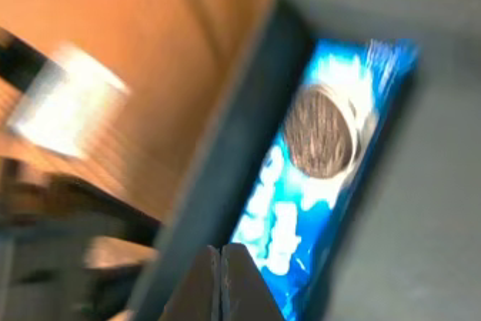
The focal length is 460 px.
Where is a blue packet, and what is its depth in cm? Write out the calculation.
Position in the image: (314, 160)
Edges: (269, 150), (354, 187)
Size in pixels = √((354 - 269)² + (187 - 150)²) = 93 px
True size ≈ 4.2 cm
Distance = focal length · true size / size in pixels = 460 · 4.2 / 93 = 20.8 cm
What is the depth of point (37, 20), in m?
0.400
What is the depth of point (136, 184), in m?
0.308
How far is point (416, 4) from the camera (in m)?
0.173
